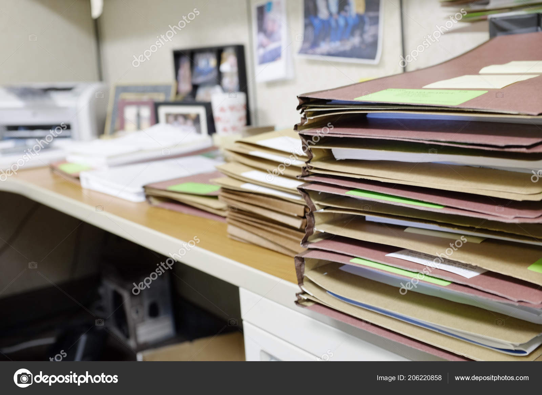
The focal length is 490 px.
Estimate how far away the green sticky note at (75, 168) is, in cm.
128.2
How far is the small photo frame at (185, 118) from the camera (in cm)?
153.2
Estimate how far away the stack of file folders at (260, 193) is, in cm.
70.9
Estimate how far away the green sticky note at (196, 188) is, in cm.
91.7
